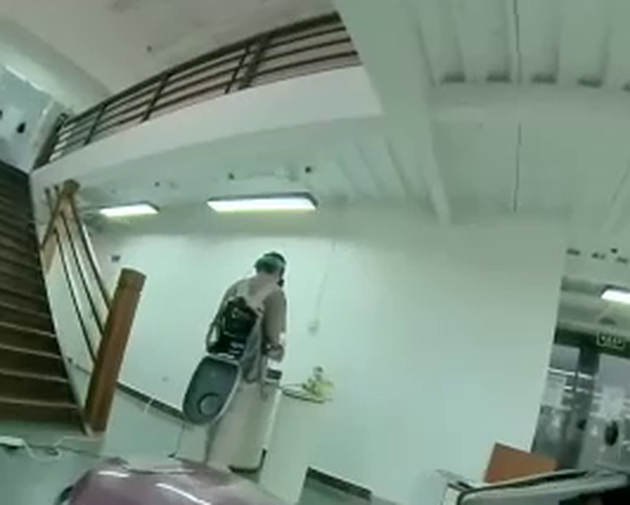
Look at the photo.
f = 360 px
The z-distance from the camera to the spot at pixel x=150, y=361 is 390cm.
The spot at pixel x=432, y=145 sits 218cm from the camera.
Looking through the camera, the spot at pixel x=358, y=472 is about 247cm away.
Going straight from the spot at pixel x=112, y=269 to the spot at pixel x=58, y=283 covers 140cm.
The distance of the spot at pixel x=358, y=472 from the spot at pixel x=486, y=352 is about 139cm.
